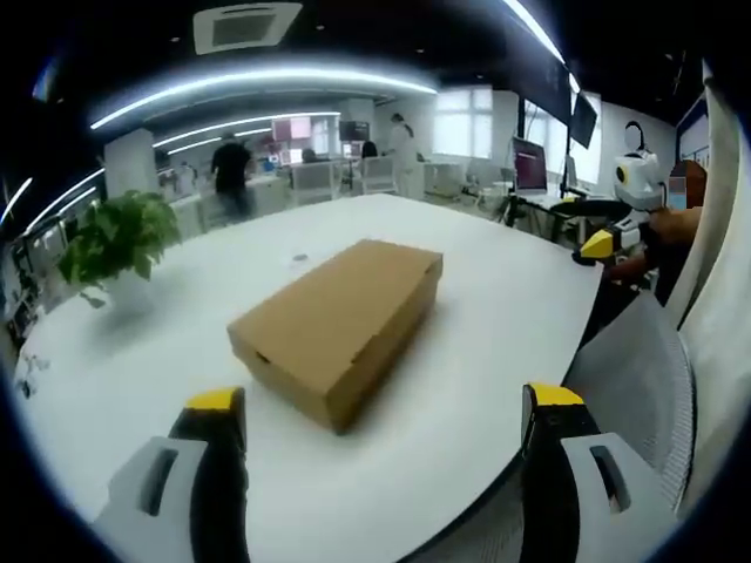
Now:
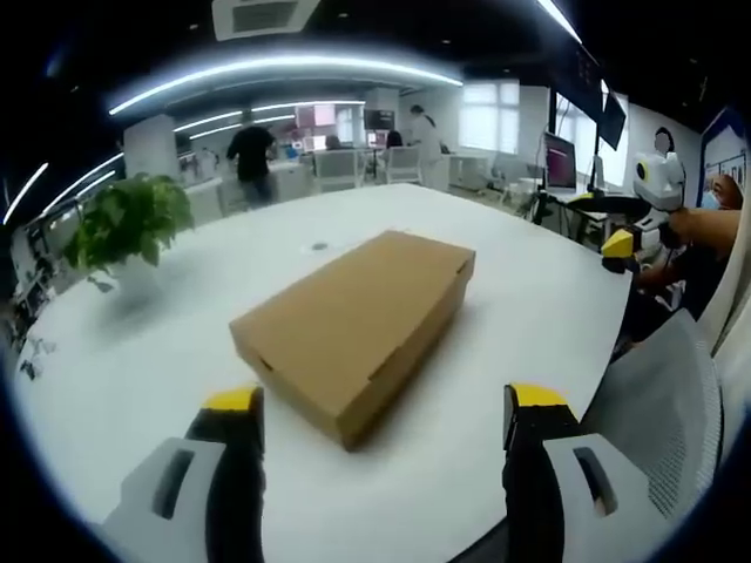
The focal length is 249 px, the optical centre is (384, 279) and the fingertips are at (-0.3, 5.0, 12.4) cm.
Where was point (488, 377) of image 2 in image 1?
[462, 364]
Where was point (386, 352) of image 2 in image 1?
[365, 339]
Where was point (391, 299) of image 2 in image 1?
[367, 297]
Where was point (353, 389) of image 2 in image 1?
[338, 372]
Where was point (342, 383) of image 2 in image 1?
[328, 366]
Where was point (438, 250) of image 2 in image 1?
[409, 255]
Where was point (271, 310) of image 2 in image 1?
[263, 314]
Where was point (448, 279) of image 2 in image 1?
[417, 279]
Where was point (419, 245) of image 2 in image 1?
[393, 251]
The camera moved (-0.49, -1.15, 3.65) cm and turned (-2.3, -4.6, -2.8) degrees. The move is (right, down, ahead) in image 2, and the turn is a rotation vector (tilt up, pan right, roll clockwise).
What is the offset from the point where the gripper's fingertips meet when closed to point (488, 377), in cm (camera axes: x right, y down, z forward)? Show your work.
In image 1: (462, 364)
Lens distortion: too large to triangulate
Estimated depth ≈ 26.5 cm
Right of the camera ≈ 12.6 cm
Down from the camera ≈ 11.8 cm
Offset = (right, down, depth) - fingertips = (12.6, 11.8, 26.5) - (-0.3, 5.0, 12.4) = (12.9, 6.8, 14.1) cm
If I closed now, would that point be between the fingertips? no
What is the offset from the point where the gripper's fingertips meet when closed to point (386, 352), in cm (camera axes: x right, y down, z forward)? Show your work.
In image 1: (365, 339)
Lens distortion: small
With the camera's turn undone = (365, 339) rotated by (2.3, 4.6, 2.8) degrees = (382, 328)
Disparity in y = 328 - 352 = -24 px
Pixels from centre = 328 - 279 = 49 px
Depth = (focal length · move down - pixels from centre · move ahead) / disparity = (249 · (-1.15) - 49 · 3.65) / (-24) = (-286.35 - 178.85) / (-24) = -465.2 / (-24) = 19.4 cm
Right of the camera ≈ 0.2 cm
Down from the camera ≈ 5.9 cm
Offset = (right, down, depth) - fingertips = (0.2, 5.9, 19.4) - (-0.3, 5.0, 12.4) = (0.5, 0.9, 7.0) cm
If I closed now, would that point be between the fingertips? no
